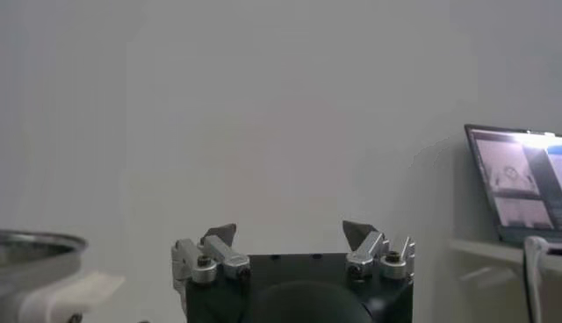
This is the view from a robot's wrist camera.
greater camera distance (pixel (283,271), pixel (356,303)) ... pixel (283,271)
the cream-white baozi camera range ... not in frame
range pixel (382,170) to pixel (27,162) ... 28 inches
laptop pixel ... (516,193)
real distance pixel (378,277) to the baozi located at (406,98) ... baozi not found
